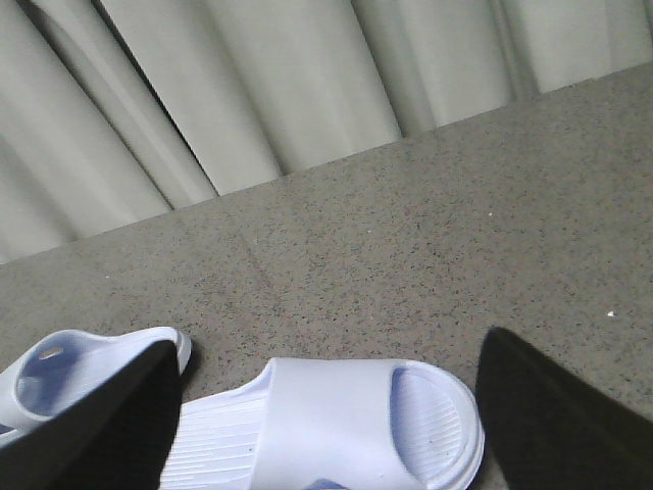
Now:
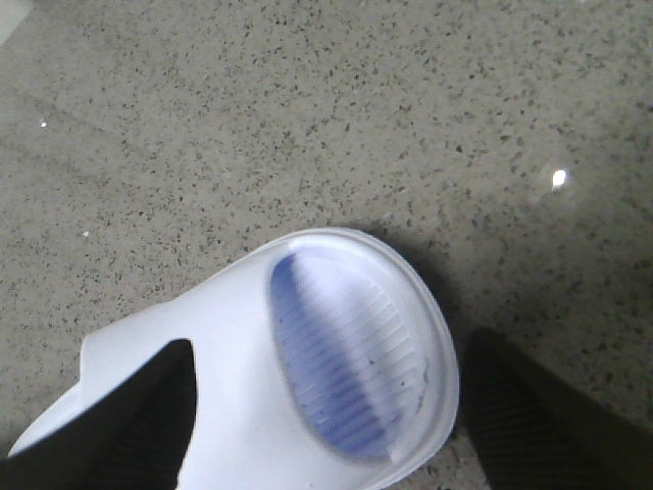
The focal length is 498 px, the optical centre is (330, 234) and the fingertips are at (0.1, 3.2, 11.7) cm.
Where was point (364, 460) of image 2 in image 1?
[415, 478]
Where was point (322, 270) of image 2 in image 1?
[419, 384]
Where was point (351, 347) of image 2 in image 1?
[421, 430]
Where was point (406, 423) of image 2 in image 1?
[442, 472]
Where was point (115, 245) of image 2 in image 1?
[277, 328]
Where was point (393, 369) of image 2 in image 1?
[443, 447]
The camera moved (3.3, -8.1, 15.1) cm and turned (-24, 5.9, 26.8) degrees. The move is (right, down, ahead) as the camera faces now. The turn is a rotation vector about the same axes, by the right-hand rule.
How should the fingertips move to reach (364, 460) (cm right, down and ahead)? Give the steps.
Same point in image 1: (415, 478)
Lens distortion: small
With the camera's turn undone = (415, 478) rotated by (24, -5.9, -26.8) degrees = (404, 212)
Parallax in y = 212 - 460 = -248 px
Pixels from centre = 212 - 234 = -22 px
Depth = (focal length * move down - pixels from centre * move ahead) / parallax = (498 * (-8.1) - (-22) * 15.1) / (-248) = (-4033.8 - (-332.2)) / (-248) = -3701.6 / (-248) = 14.9 cm
Right of the camera = (x - centre x) * depth / focal length = (364 - 330) * 14.9 / 498 = 1.0 cm
Down from the camera = (y - centre y) * depth / focal length = (460 - 234) * 14.9 / 498 = 6.8 cm
From the fingertips = (right, down, depth) - fingertips = (1.0, 6.8, 14.9) - (0.1, 3.2, 11.7) = (0.9, 3.6, 3.2) cm
Would closing now pinch that exact spot? no
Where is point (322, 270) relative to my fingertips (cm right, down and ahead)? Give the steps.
Same point in image 1: (419, 384)
Lens distortion: small
With the camera's turn undone = (419, 384) rotated by (24, -5.9, -26.8) degrees = (375, 135)
Parallax in y = 135 - 270 = -135 px
Pixels from centre = 135 - 234 = -99 px
Depth = (focal length * move down - pixels from centre * move ahead) / parallax = (498 * (-8.1) - (-99) * 15.1) / (-135) = (-4033.8 - (-1494.9)) / (-135) = -2538.9 / (-135) = 18.8 cm
Right of the camera = (x - centre x) * depth / focal length = (322 - 330) * 18.8 / 498 = -0.3 cm
Down from the camera = (y - centre y) * depth / focal length = (270 - 234) * 18.8 / 498 = 1.4 cm
From the fingertips = (right, down, depth) - fingertips = (-0.3, 1.4, 18.8) - (0.1, 3.2, 11.7) = (-0.4, -1.8, 7.1) cm
Would closing now pinch that exact spot? no
